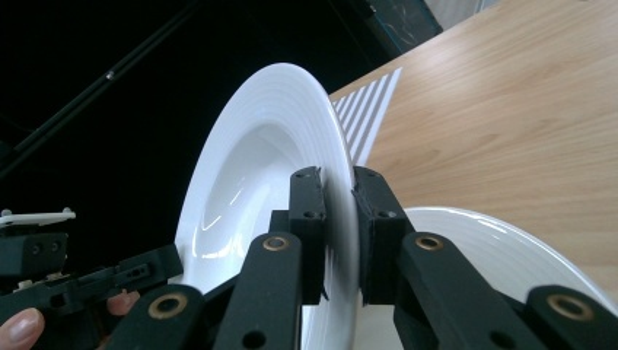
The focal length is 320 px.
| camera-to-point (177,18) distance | 112.2 centimetres |
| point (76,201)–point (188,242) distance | 100.9 centimetres |
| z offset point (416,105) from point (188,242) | 13.1 centimetres |
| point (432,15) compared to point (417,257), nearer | point (417,257) |
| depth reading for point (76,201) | 100.4 centimetres |
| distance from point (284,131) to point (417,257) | 12.1 centimetres |
